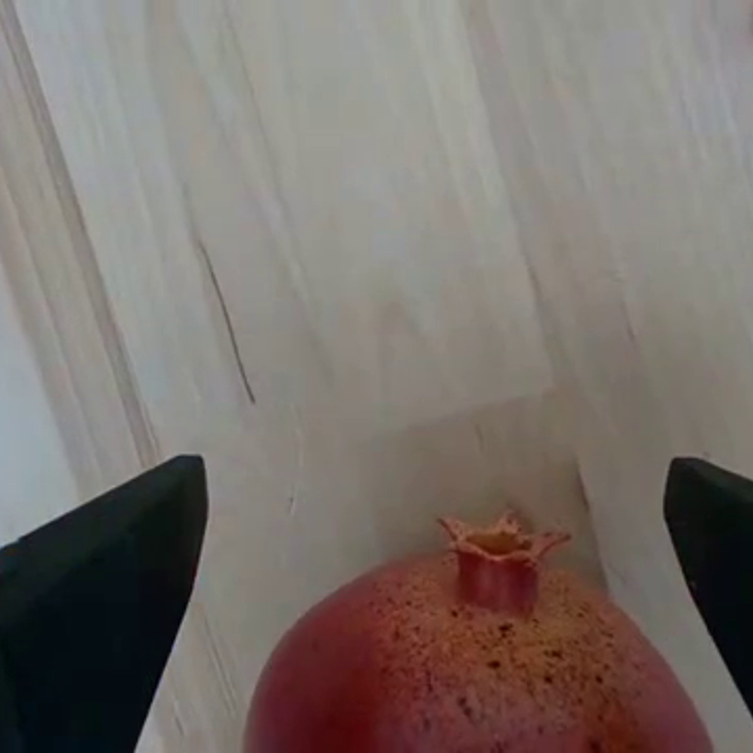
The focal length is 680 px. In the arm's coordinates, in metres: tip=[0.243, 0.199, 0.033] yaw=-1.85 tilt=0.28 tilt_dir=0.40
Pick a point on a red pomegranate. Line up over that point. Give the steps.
Red pomegranate: at (463, 655)
Going straight down, the gripper lands at: (457, 435)
Gap right in the picture ≈ 0.005 m
Gap up in the picture ≈ -0.020 m
Picture right, in the arm's axes = (cos(yaw), sin(yaw)) = (cos(-1.85), sin(-1.85)) = (-0.276, -0.961)
Picture up, in the arm's axes = (-sin(yaw), cos(yaw)) = (0.961, -0.276)
Move = gap right · picture right + gap up · picture up = 0.005 · (-0.276, -0.961) + (-0.020) · (0.961, -0.276) = (-0.021, 0.001) m
Goal = tip + move = (0.243, 0.199) + (-0.021, 0.001) = (0.222, 0.200) m
Length of the move = √((-0.021)² + 0.001²) = 0.021 m
Lined up to begin with (within 0.02 m)? 0.021 ≥ 0.02, so no
